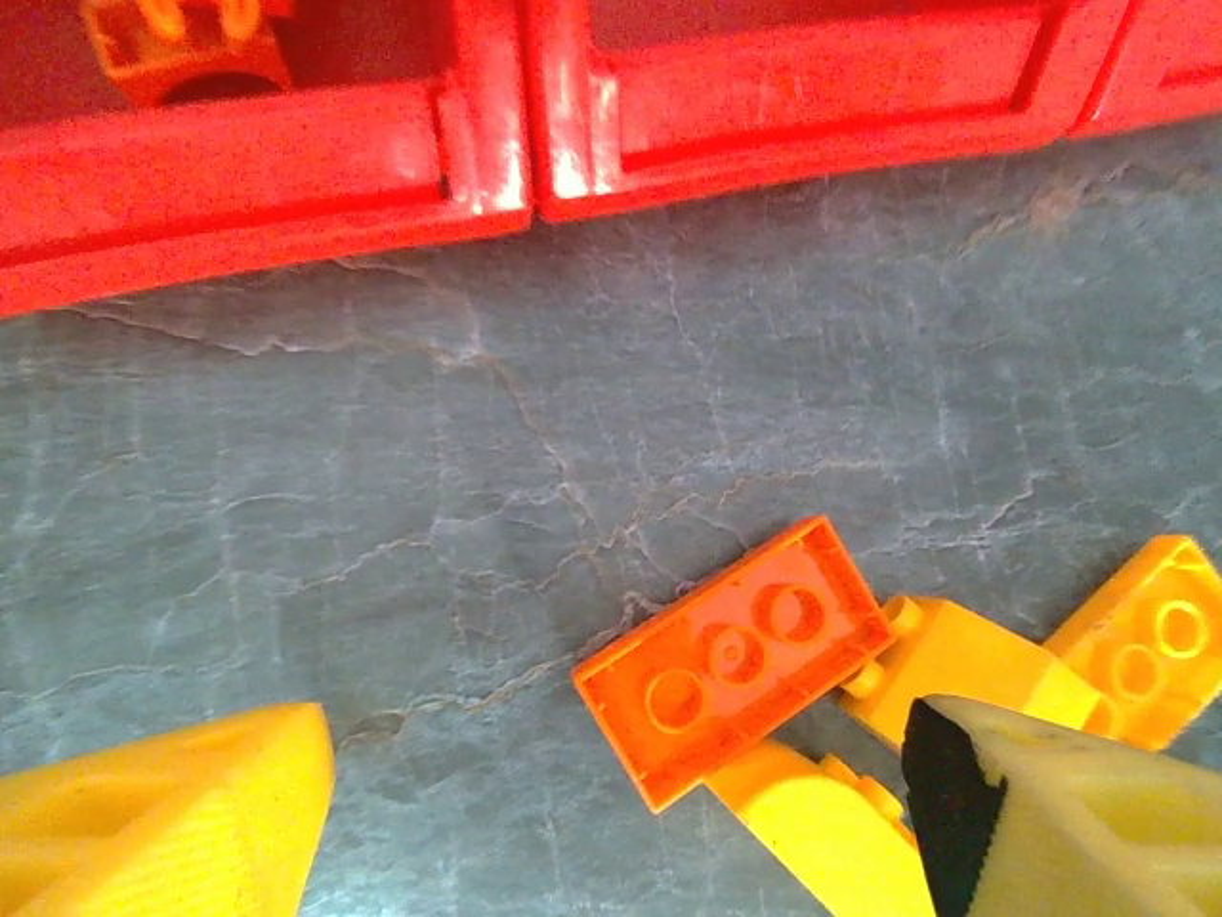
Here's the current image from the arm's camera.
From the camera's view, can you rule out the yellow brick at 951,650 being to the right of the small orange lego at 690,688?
no
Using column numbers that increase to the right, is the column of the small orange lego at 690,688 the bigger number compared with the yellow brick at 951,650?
no
